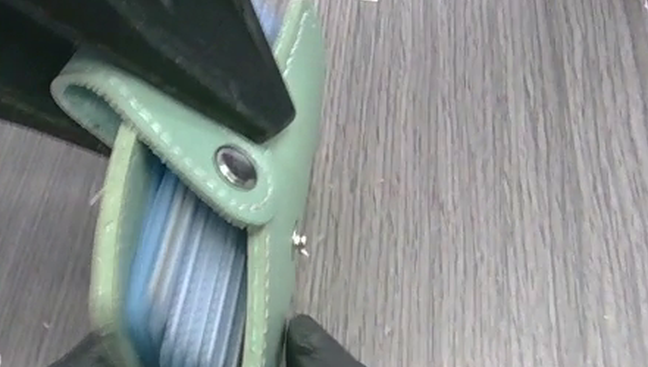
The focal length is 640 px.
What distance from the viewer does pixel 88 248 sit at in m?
0.189

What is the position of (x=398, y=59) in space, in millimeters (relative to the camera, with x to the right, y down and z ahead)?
(25, -43, 233)

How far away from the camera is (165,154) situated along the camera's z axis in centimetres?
10.8

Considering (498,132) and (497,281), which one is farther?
(498,132)

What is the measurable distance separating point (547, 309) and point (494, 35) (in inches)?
4.08

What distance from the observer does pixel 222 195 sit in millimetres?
112

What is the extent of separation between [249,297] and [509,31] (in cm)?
16.5

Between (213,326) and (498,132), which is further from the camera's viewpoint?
(498,132)

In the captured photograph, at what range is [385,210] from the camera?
196 mm

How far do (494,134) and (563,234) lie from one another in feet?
0.129

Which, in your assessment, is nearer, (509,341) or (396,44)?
(509,341)

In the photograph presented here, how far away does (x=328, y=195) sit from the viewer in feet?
0.655

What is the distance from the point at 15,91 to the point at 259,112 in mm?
45

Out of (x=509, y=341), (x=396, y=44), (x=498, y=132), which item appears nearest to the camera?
(x=509, y=341)

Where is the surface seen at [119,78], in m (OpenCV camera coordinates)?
(-0.035, -0.018, 0.108)

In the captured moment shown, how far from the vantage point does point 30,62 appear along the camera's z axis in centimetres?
11.4

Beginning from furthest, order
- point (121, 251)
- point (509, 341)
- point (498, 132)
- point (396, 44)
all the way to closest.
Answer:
point (396, 44), point (498, 132), point (509, 341), point (121, 251)

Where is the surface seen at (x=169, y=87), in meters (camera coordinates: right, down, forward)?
(-0.027, -0.017, 0.112)

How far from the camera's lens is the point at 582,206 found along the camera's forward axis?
0.646 ft

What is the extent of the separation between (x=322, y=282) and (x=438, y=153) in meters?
0.058

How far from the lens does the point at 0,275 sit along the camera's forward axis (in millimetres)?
183

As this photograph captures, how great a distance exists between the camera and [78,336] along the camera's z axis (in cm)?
17.2

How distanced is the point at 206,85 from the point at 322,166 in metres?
0.096
